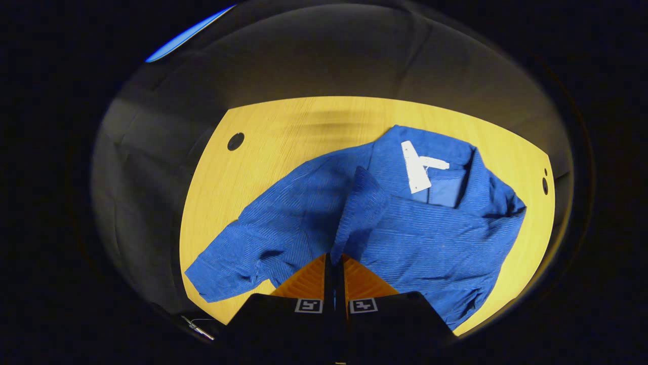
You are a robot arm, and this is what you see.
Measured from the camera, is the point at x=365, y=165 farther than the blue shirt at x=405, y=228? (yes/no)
Yes.

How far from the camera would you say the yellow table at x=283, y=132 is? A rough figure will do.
The yellow table at x=283, y=132 is at a depth of 298 millimeters.

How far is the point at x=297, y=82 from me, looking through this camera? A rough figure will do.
From where the picture was taken, the point at x=297, y=82 is about 266 millimeters away.

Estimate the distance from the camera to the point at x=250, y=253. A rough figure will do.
By my estimate, the point at x=250, y=253 is 238 millimeters from the camera.

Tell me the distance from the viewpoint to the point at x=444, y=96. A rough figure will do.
The z-distance from the camera to the point at x=444, y=96 is 201 millimeters.

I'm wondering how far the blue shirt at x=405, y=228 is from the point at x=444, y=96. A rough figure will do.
The straight-line distance between the point at x=444, y=96 and the blue shirt at x=405, y=228 is 289 millimeters.

